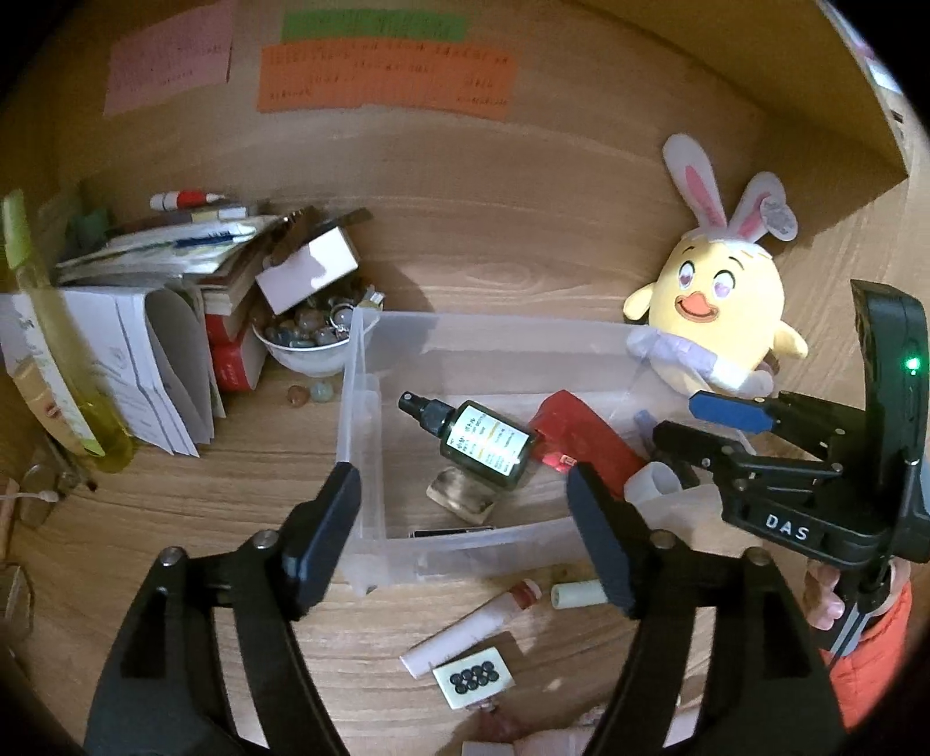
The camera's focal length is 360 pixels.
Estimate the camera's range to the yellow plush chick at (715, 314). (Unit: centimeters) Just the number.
26.6
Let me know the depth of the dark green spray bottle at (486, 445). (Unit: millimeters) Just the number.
202
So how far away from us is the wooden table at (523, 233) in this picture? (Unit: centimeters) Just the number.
32.1
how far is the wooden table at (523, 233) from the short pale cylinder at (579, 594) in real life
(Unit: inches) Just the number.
11.9
